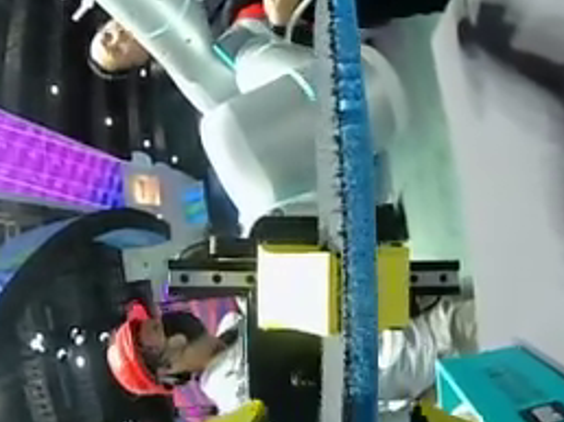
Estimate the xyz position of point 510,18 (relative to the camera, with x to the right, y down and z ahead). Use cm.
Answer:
(28.5, -25.7, 51.2)

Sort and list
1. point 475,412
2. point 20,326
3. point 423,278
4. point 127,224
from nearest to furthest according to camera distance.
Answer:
point 423,278 < point 475,412 < point 20,326 < point 127,224

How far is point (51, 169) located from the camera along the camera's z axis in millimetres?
4941

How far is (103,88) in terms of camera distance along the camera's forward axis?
246.50 inches

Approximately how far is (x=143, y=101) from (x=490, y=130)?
6.735 metres

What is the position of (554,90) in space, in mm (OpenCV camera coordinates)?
(298, -141, 442)

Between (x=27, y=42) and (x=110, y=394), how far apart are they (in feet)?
14.959

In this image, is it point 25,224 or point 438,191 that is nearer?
point 438,191

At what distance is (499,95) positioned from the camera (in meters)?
0.602

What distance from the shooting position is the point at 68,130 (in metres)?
5.539

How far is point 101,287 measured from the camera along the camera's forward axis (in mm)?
5859

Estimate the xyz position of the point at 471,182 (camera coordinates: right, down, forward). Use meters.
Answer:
(0.346, -0.056, 0.803)

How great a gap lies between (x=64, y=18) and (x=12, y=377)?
4462 millimetres

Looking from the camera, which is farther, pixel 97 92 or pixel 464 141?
pixel 97 92

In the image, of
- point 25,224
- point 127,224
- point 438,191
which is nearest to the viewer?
point 438,191

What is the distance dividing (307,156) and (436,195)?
11.646ft

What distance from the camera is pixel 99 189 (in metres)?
5.722

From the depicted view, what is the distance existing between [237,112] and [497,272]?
21.42 inches

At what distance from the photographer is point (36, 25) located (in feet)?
16.208

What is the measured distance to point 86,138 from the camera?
583.9 centimetres

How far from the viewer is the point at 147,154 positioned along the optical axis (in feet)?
22.238

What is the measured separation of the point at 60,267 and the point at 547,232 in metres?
5.342

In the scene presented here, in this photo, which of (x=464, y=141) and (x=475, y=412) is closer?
(x=475, y=412)
